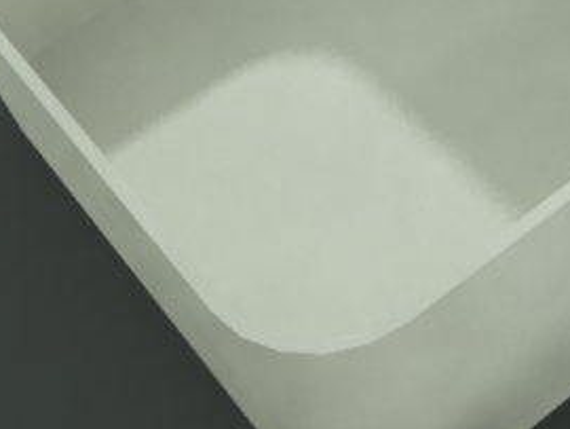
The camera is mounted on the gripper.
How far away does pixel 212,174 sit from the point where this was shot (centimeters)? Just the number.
27.5
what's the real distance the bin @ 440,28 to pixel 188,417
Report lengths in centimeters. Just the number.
11.6
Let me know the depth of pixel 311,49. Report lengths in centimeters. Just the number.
29.2
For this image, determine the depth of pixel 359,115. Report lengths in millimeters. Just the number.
277
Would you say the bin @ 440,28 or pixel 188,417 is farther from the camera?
bin @ 440,28
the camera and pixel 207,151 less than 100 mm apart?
No.
